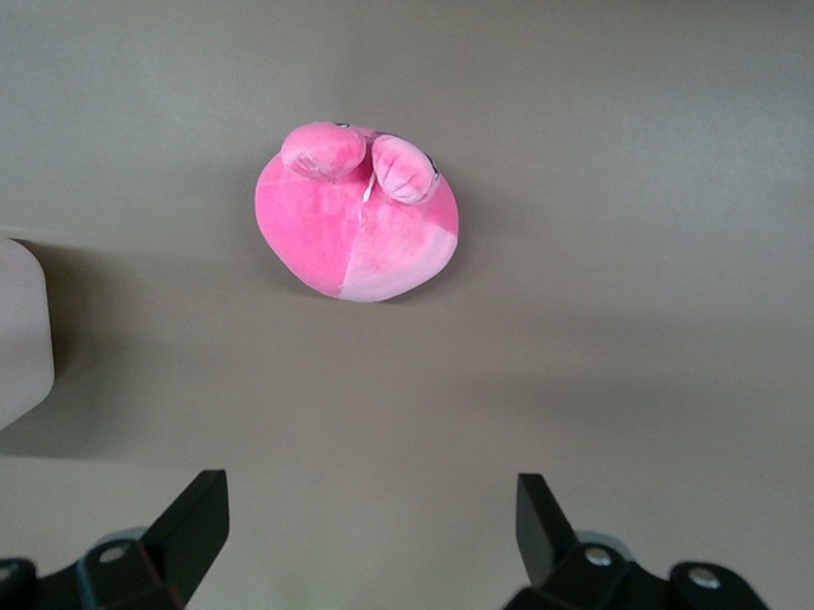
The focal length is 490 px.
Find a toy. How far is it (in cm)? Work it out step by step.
Pixel: (358, 210)
Edges: (277, 154), (438, 271)
Apparent size = √((438 - 277)² + (271 - 154)²) = 199 px
Physical size ≈ 16.4 cm
Distance = focal length · physical size / apparent size = 490 · 16.4 / 199 = 40.4 cm
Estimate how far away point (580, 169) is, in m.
0.509
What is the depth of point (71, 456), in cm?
58.5
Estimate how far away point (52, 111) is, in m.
0.497
